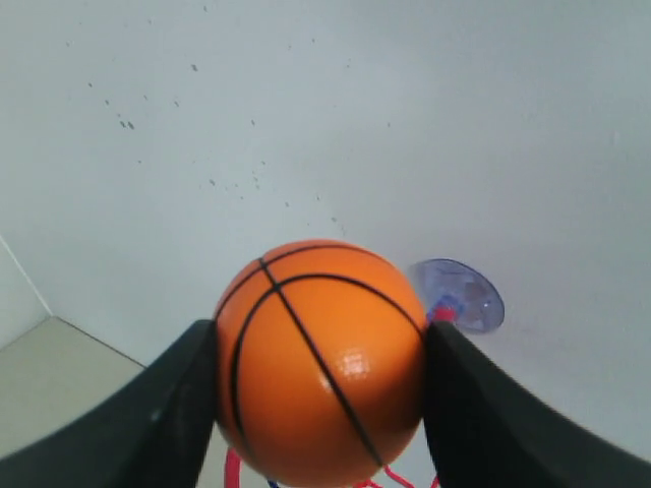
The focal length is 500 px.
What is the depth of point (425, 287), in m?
0.229
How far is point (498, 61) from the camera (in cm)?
15.7
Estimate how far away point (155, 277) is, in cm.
43.9
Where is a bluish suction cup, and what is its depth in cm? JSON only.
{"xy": [446, 284], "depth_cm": 22.0}
